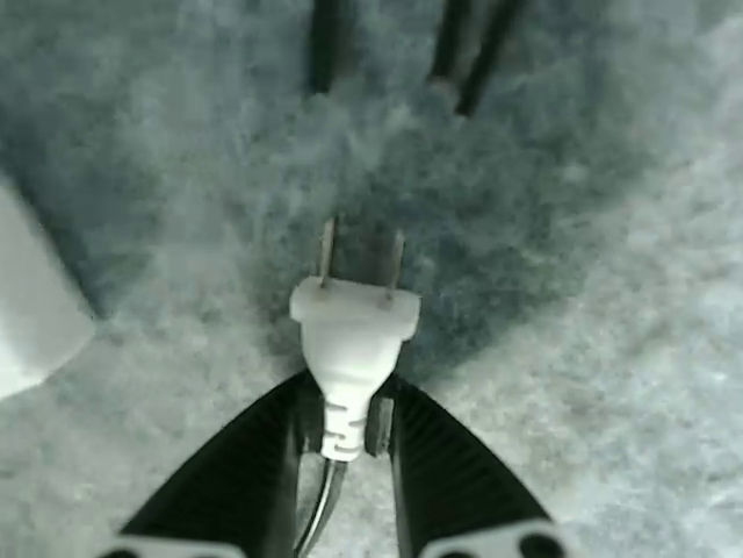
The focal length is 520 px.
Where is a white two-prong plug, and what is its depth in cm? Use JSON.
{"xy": [351, 326], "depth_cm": 9.4}
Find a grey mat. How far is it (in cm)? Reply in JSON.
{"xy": [604, 349], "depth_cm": 11.6}
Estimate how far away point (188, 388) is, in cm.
11.9
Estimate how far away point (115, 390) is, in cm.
11.9
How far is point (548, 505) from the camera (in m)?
0.13
